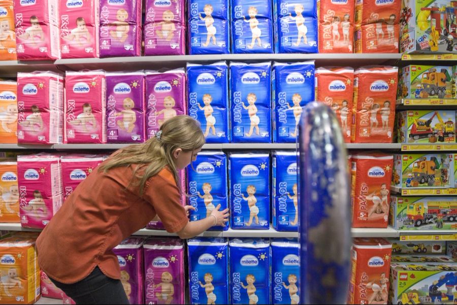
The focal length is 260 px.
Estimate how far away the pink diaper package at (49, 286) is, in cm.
196.5
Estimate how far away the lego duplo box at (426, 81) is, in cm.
182.2
